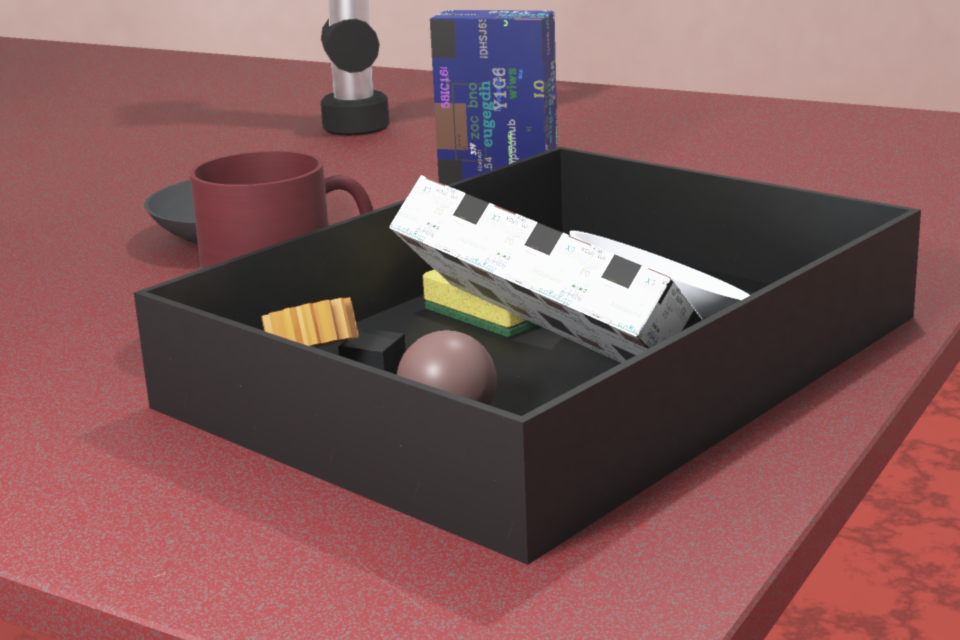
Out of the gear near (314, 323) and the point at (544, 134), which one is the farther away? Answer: the point at (544, 134)
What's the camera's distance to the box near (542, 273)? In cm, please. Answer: 83.6 cm
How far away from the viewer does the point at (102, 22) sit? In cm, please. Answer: 314.0 cm
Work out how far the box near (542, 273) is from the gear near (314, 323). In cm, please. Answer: 13.5 cm
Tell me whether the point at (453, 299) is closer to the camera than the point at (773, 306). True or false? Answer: false
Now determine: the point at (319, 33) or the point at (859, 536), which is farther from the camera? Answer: the point at (319, 33)
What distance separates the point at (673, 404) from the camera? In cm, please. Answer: 76.1 cm
